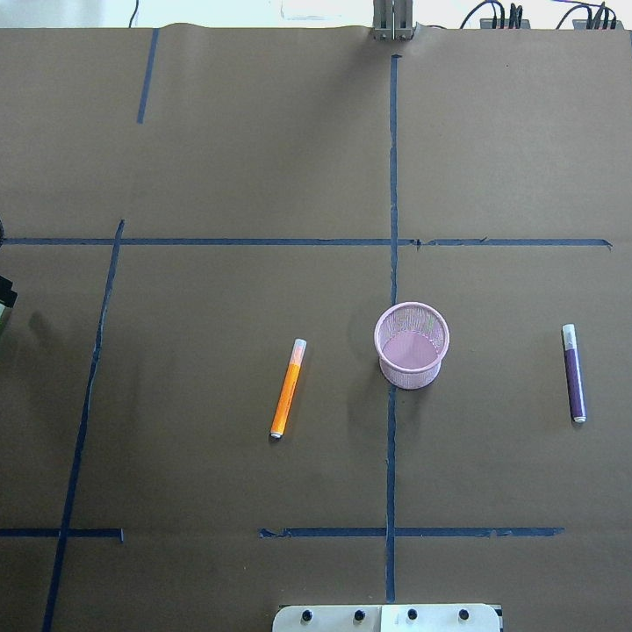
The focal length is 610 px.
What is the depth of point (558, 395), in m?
0.820
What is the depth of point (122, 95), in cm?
98.6
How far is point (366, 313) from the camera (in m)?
0.861
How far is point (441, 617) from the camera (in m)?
0.710
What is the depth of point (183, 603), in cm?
72.8
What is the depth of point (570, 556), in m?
0.754
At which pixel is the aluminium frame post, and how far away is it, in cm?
(393, 19), 98.9 cm
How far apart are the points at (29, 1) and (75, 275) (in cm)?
68.9
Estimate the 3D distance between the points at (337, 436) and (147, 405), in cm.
25.6
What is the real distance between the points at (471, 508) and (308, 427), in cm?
23.3
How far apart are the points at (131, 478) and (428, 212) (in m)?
0.544
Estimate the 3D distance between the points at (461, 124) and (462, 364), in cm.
39.9
